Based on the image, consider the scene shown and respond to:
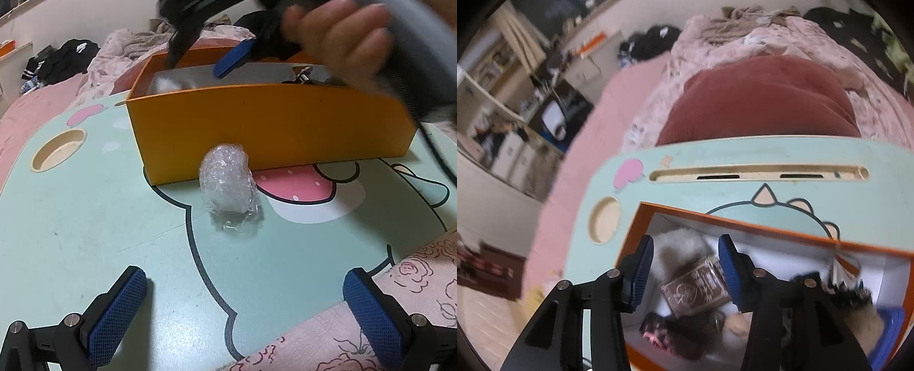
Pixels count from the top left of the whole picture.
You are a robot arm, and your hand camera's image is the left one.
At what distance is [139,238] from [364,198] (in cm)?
15.5

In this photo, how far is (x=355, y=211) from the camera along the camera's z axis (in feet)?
0.468

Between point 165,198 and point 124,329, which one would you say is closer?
point 124,329

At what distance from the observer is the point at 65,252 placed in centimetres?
12.0

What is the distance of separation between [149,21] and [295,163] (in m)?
1.282

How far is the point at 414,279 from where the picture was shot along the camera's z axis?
0.279 ft

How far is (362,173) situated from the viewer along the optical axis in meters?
0.170

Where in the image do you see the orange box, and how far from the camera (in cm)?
(272,130), 15.0 cm

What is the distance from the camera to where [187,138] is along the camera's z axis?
14.3cm

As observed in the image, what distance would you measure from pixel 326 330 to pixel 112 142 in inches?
8.85

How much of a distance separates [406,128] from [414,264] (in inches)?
5.23

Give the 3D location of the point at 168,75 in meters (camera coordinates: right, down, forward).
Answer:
(-0.060, -0.109, 0.208)

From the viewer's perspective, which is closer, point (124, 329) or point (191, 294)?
point (124, 329)

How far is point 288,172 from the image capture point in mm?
170

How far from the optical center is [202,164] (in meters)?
0.143

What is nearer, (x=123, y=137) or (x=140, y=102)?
(x=140, y=102)

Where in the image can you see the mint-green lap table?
[74,222]

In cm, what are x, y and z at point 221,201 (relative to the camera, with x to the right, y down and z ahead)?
(-0.4, 0.9, 12.6)

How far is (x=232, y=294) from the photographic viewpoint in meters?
0.106
